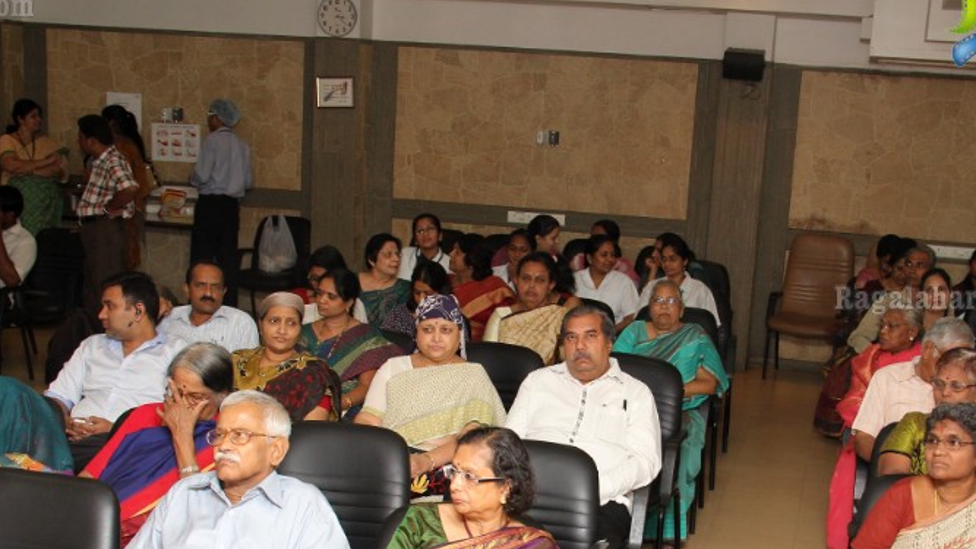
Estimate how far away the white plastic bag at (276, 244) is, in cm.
906.2
